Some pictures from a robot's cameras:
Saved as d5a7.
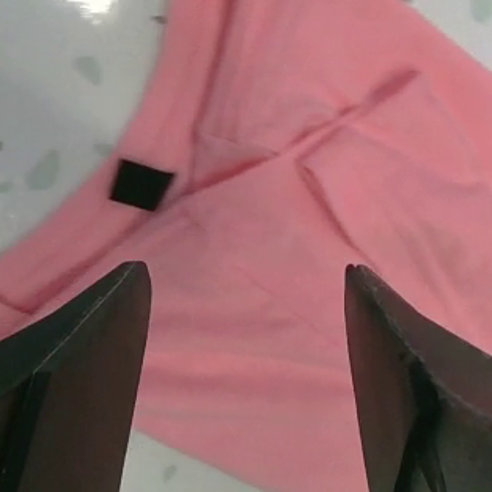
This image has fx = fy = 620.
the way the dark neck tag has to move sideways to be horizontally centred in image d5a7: right.
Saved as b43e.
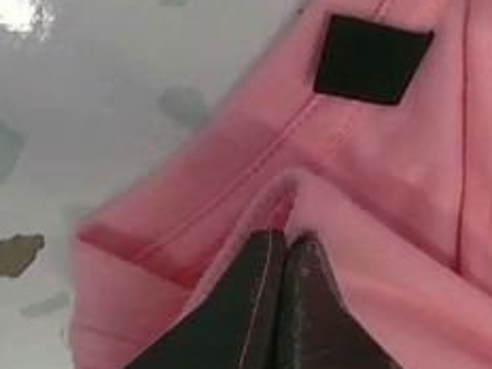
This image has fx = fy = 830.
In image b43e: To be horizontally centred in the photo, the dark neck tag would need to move left.
